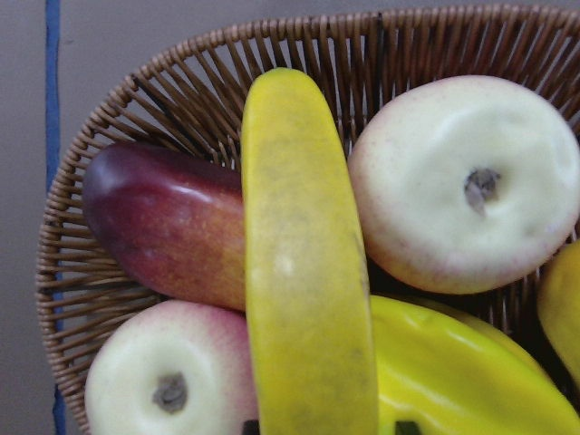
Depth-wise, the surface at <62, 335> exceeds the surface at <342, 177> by 85 millimetres.
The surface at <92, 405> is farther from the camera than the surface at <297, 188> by 45 millimetres.
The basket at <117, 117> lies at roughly 200 millimetres from the camera.
